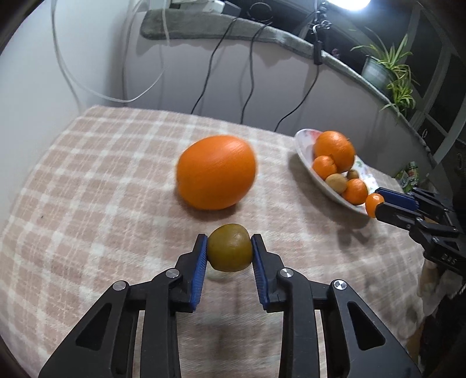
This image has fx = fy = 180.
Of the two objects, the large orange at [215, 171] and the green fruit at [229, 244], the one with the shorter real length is the green fruit.
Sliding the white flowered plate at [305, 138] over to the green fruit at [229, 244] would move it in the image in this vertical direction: down.
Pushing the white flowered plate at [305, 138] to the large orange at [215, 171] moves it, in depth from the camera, closer
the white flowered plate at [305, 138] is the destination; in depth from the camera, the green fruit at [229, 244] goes farther
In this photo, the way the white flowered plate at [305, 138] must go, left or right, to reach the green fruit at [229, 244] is left.
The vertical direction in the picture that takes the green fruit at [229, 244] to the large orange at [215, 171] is up.
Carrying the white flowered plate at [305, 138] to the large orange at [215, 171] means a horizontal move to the left in the frame.
